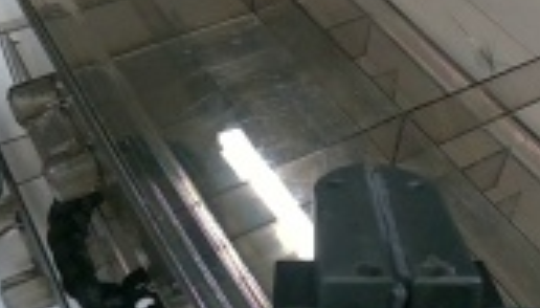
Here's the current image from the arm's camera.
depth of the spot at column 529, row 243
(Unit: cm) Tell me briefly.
Maybe 21.5cm.
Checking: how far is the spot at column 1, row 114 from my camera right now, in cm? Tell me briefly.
About 28.1cm.
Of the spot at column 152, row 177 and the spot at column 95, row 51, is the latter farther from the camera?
Yes.
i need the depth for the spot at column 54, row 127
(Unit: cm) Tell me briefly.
The spot at column 54, row 127 sits about 15.4cm away.
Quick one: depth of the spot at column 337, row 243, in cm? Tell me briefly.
Looks like 8.6cm.
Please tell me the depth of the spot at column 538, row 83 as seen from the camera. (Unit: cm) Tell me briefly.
The depth is 18.2cm.
